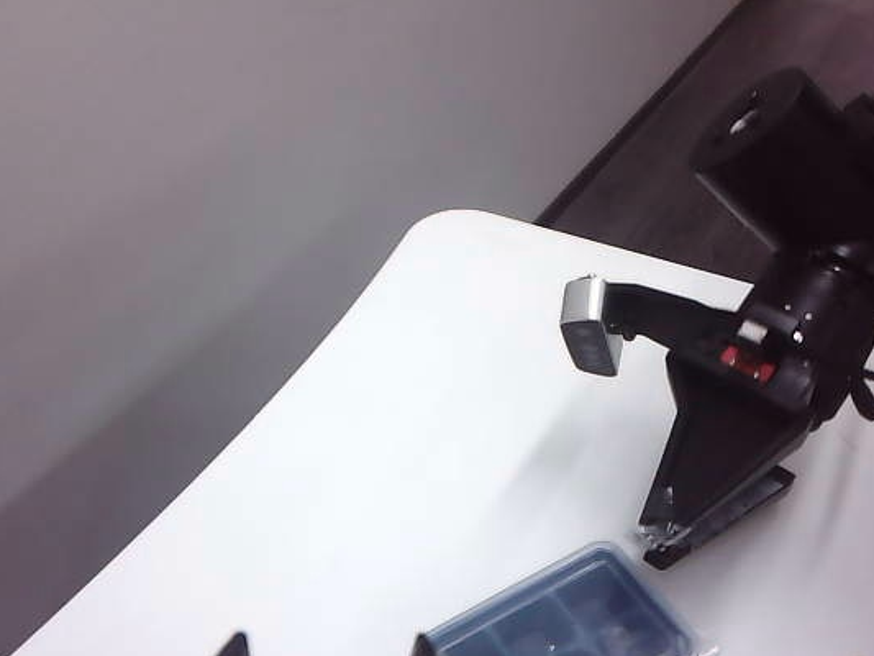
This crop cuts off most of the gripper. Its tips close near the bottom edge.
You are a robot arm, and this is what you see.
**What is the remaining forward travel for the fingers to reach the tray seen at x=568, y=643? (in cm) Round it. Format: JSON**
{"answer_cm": 17}

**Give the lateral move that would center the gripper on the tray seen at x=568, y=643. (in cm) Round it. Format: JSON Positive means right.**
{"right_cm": 8}

